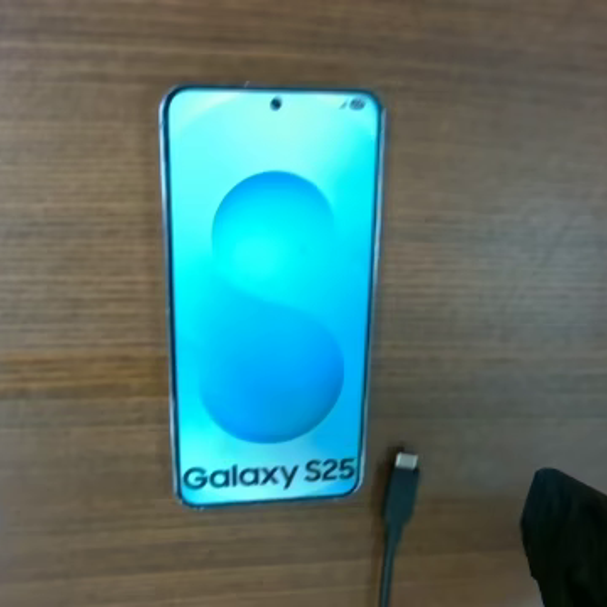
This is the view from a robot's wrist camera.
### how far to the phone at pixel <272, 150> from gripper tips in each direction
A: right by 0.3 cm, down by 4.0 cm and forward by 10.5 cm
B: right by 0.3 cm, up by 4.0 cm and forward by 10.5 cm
B: right by 0.3 cm, up by 4.0 cm and forward by 10.5 cm

